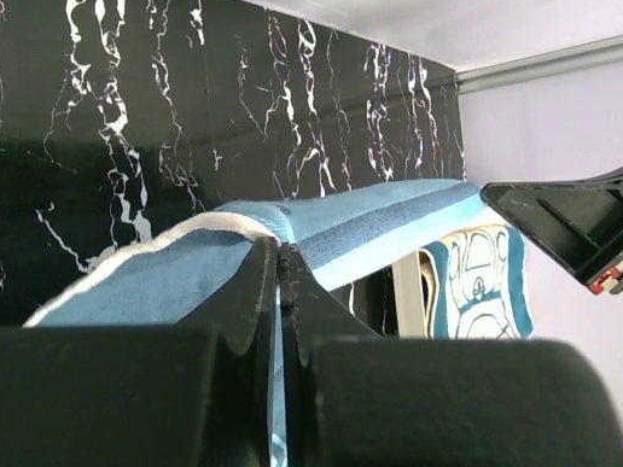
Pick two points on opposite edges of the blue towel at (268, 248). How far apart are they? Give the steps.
Actual size ~ 27.2 cm
Opposite edges: (64, 291), (483, 204)
Apparent size = sqrt((483 - 64)**2 + (291 - 204)**2) = 428 px
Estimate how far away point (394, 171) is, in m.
0.561
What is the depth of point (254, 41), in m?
0.395
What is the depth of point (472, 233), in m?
0.608
